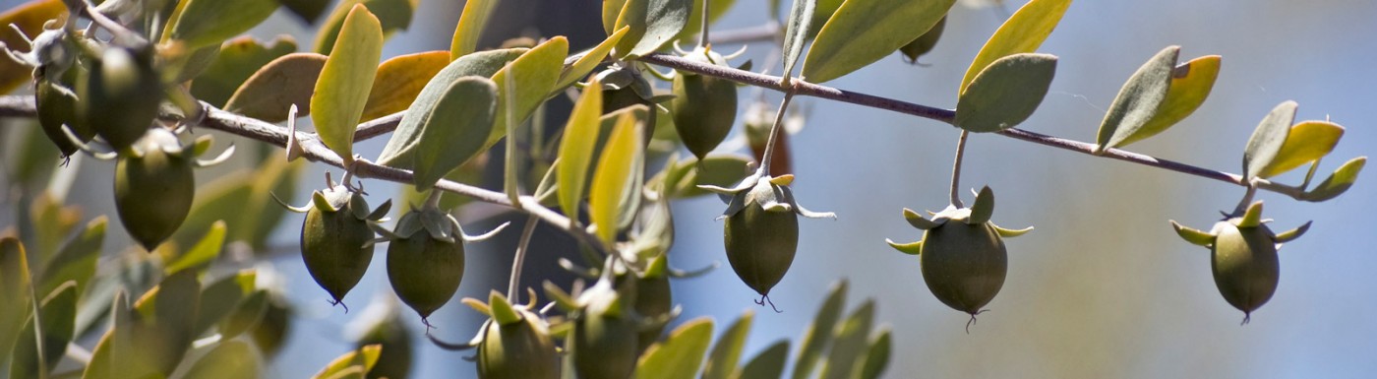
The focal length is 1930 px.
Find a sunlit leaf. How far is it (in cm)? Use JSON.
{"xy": [613, 176], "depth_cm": 32.5}
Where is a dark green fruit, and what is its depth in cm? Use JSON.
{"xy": [153, 189], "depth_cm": 35.9}
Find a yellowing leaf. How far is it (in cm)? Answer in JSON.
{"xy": [578, 149], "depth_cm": 32.9}
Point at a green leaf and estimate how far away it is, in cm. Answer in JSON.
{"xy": [433, 95], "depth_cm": 35.3}
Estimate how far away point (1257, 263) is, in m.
0.385
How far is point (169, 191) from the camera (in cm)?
36.1
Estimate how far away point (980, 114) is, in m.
0.352
